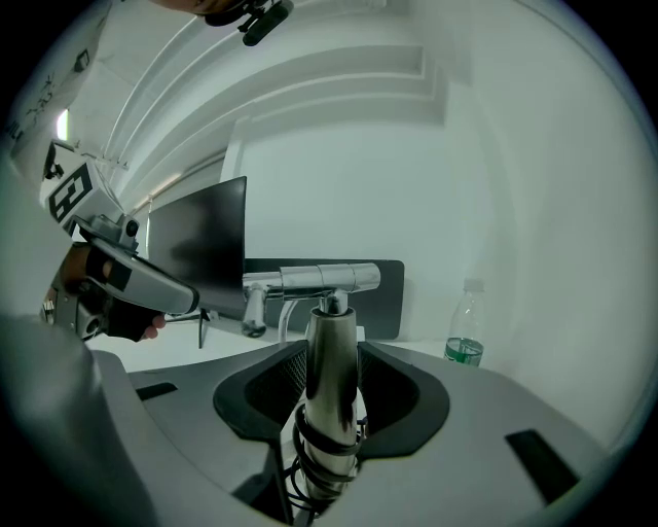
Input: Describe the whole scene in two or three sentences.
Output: A fisheye view shows a pale room with a shiny metal monitor arm rising in the center, dark cables wrapped around its post, and a black screen behind it to the left. A clear plastic bottle with a green label stands on the right near a white wall. At the left, a hand is partly visible by a grey and white device carrying a black-and-white marker.
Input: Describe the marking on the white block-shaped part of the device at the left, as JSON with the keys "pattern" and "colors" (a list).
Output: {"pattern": "square fiducial-style marker", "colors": ["black", "white"]}
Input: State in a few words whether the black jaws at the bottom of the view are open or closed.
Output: Open
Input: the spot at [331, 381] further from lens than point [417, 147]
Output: No.
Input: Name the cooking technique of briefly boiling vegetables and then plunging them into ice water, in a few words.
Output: Blanching
